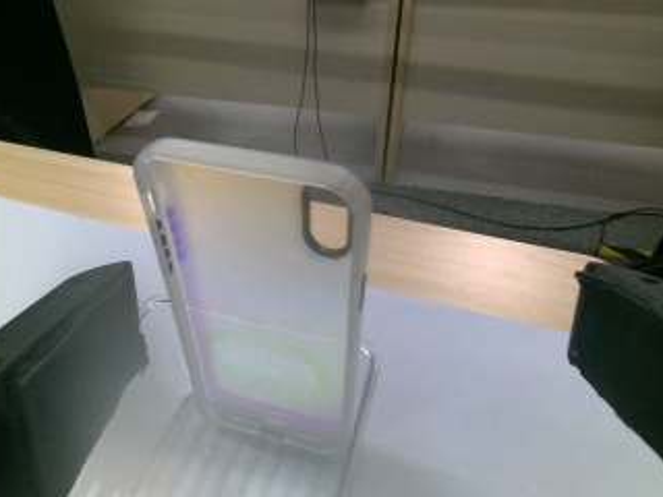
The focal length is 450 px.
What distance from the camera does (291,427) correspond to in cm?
21.7

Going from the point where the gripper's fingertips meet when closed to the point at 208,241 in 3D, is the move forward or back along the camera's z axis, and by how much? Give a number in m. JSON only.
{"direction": "forward", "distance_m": 0.036}

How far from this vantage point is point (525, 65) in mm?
1215

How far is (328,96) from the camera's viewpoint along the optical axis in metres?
1.386

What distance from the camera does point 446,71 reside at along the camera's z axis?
1272 mm

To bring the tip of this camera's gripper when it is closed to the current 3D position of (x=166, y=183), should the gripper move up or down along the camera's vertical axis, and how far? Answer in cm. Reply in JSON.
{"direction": "up", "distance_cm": 2.6}

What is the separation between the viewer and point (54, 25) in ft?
3.511

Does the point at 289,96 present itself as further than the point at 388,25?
Yes

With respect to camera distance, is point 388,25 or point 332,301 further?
point 388,25

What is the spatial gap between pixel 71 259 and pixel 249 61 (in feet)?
3.968

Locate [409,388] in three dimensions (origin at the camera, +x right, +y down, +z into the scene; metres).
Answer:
(0.040, 0.073, 0.237)

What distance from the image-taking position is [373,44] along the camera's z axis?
4.124 ft

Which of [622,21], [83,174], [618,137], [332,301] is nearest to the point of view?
[332,301]

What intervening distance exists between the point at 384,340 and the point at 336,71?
1214 mm

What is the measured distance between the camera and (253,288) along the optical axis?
161 mm

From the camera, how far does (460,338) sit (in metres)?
0.262

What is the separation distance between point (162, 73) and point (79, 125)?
34.0cm

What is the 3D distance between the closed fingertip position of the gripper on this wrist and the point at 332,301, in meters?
0.045

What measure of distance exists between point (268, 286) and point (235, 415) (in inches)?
3.79

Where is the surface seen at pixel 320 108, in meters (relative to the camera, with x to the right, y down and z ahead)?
(-0.037, -0.442, 1.421)

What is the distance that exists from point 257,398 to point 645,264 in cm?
119.4

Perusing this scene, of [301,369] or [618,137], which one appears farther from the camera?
[618,137]

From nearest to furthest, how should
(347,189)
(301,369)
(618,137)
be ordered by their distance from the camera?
(347,189) < (301,369) < (618,137)

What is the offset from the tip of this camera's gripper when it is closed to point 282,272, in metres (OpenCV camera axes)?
(-0.020, 0.002, 0.039)

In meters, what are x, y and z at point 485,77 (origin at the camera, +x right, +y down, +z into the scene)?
(0.426, -0.474, 1.261)

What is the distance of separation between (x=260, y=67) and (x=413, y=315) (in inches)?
50.24

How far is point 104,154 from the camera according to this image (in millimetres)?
1743
